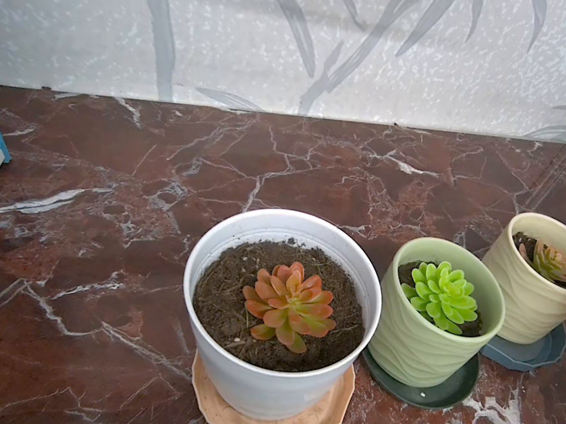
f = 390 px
<question>Could a parallel gripper set to 70 millimeters close around the succulent pot seen at (417,351)? Return a boolean.</question>
<answer>False</answer>
<question>depth check: the white pot seen at (269,395) vs the succulent pot seen at (417,351), which is farther</question>
<answer>The succulent pot.</answer>
